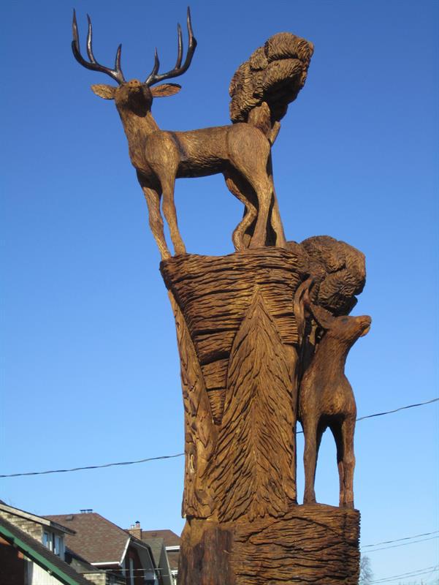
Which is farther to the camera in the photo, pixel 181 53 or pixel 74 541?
pixel 74 541

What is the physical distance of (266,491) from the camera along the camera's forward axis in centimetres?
865

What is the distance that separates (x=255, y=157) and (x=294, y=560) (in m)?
4.11

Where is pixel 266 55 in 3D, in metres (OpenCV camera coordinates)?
(0.51, -2.55, 10.20)

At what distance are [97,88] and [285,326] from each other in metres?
3.32

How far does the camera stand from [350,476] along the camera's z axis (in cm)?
948

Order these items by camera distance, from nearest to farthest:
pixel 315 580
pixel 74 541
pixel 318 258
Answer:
pixel 315 580, pixel 318 258, pixel 74 541

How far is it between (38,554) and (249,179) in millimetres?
12558

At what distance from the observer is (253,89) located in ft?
34.0

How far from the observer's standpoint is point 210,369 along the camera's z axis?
9.22m

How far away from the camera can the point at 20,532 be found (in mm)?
22234

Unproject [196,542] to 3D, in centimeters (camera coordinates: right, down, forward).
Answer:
(-22, 231, 877)

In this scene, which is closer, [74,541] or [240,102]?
[240,102]

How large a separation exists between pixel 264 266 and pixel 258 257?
110 mm

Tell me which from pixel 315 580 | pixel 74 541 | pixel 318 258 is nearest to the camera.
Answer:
pixel 315 580

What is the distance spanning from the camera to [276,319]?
9094 millimetres

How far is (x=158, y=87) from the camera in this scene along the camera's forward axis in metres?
10.2

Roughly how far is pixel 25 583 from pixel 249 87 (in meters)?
13.4

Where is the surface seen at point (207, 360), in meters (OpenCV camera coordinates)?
(-0.12, 0.66, 9.20)

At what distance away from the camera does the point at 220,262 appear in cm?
908

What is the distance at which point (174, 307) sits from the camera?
958cm

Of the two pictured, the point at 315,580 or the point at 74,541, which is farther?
the point at 74,541

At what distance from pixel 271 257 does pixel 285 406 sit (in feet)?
4.64
